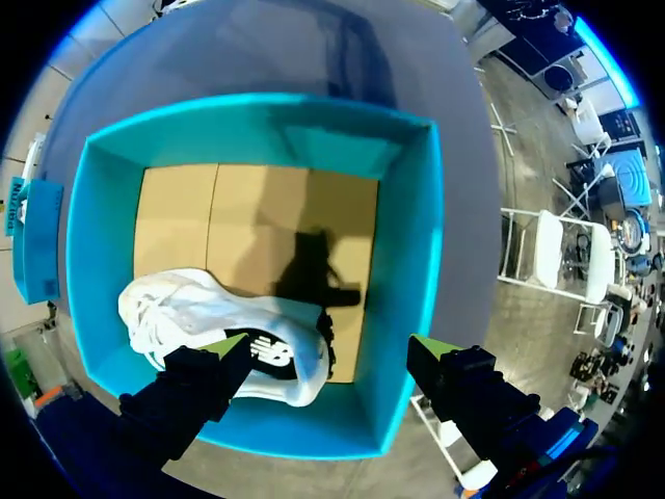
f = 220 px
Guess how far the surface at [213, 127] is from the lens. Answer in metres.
0.154 metres

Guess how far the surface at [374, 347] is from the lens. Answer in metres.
0.220 metres

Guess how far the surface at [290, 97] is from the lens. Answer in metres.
0.125 metres

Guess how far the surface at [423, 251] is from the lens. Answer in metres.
0.146 metres

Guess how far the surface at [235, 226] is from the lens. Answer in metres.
0.256 metres

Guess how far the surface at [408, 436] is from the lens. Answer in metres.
1.179 metres

